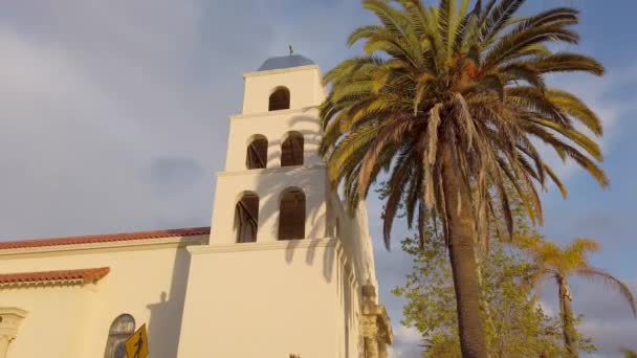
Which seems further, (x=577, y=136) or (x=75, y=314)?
(x=75, y=314)

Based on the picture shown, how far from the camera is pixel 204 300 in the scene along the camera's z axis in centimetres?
1631

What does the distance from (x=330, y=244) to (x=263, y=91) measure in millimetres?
7819

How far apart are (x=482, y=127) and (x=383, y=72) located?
318 cm

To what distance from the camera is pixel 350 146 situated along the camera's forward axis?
1476cm

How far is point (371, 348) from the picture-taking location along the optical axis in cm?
2058

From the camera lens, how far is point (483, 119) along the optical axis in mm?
14070

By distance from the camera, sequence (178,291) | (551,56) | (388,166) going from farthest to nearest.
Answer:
1. (178,291)
2. (388,166)
3. (551,56)

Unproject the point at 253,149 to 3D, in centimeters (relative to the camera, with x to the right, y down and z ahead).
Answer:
(-272, -124, 2133)

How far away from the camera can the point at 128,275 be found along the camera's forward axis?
1989 centimetres

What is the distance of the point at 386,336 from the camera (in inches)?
997

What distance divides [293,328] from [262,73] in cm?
1073

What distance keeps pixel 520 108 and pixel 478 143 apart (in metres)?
2.39

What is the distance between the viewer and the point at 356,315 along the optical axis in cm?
2067

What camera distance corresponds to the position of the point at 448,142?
13320 mm

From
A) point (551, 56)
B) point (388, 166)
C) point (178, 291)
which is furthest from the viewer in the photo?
point (178, 291)

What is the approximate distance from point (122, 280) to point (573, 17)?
57.4 feet

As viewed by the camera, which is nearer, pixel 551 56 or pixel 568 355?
pixel 551 56

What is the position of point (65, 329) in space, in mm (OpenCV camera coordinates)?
(-8754, 5202, 17797)

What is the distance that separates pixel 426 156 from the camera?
505 inches

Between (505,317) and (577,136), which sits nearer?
(577,136)

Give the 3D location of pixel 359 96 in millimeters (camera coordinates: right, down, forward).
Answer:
(1238, -2460, 15383)

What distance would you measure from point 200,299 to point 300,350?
146 inches
